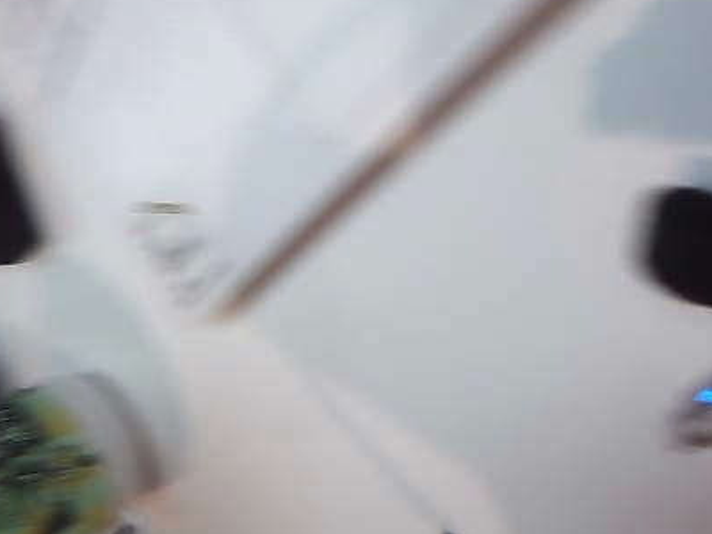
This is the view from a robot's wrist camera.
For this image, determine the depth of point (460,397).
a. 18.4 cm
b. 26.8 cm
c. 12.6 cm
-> a
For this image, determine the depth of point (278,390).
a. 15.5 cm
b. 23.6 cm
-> b
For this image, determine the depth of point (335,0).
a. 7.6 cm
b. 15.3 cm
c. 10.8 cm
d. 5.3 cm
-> b
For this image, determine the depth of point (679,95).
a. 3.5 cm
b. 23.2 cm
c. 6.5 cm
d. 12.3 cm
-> d
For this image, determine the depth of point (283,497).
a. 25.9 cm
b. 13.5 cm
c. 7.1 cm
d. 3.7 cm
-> a
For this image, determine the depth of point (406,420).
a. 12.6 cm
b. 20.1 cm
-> b
